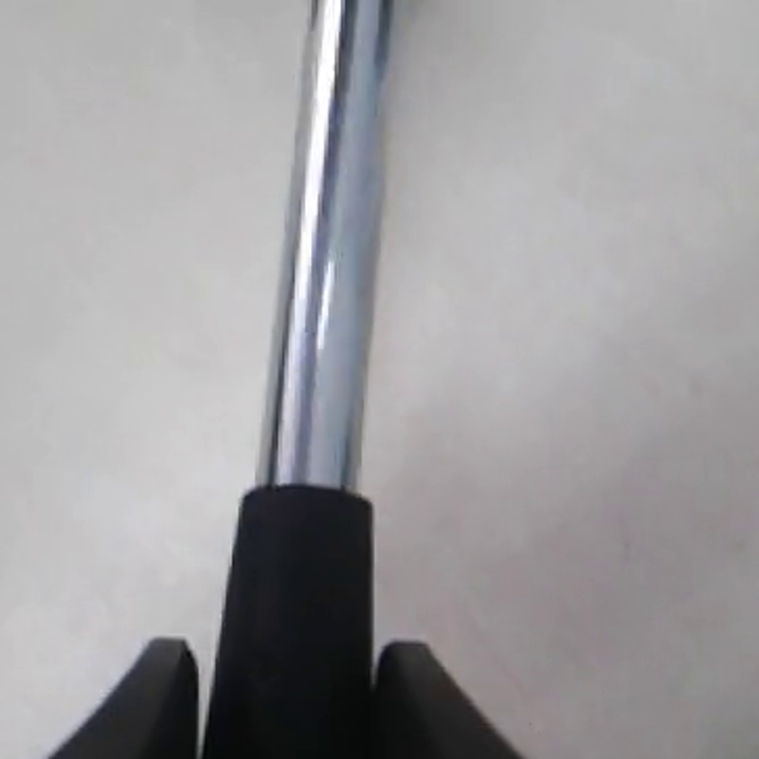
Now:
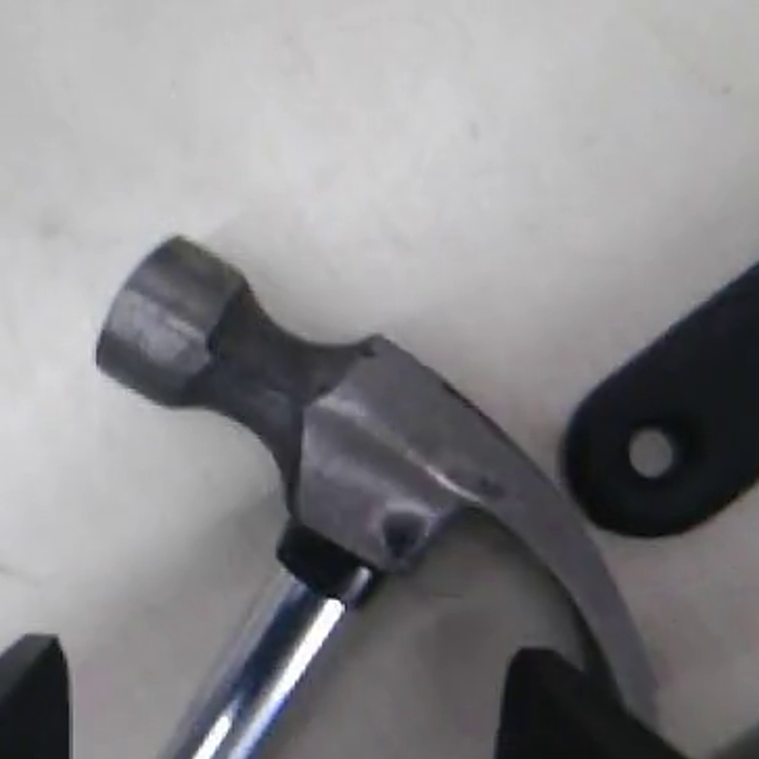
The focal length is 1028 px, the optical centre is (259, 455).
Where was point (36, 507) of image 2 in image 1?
out of view
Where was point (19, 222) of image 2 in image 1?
hidden
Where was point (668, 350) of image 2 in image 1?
out of view
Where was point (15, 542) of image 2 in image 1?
out of view
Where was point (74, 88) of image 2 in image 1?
hidden
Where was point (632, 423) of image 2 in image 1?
out of view
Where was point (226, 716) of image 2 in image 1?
out of view
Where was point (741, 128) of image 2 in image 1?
out of view
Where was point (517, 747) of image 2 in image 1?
on the gripper
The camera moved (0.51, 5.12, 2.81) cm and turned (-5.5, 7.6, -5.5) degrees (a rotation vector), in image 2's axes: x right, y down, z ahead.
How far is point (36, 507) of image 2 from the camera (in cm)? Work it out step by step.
In image 1: out of view, so can't triangulate
Depth: about 16.1 cm
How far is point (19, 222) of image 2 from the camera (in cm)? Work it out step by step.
In image 1: hidden, so can't triangulate
Depth: about 15.7 cm
